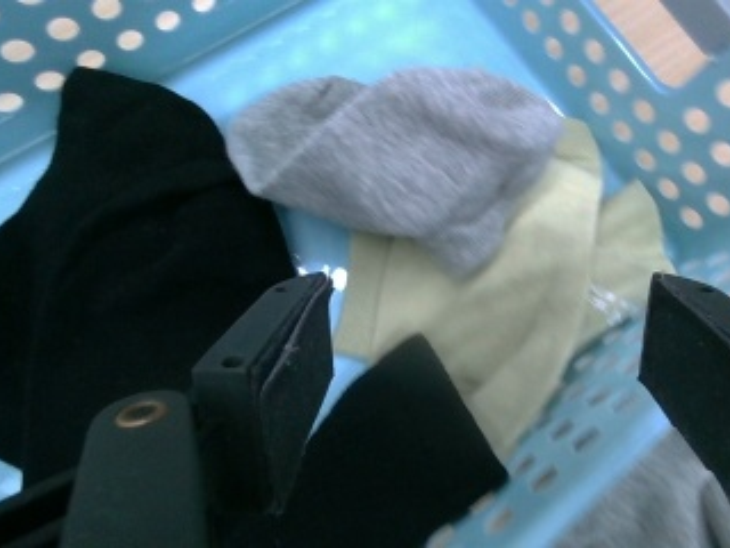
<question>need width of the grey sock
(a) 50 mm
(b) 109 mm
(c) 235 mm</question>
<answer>(a)</answer>
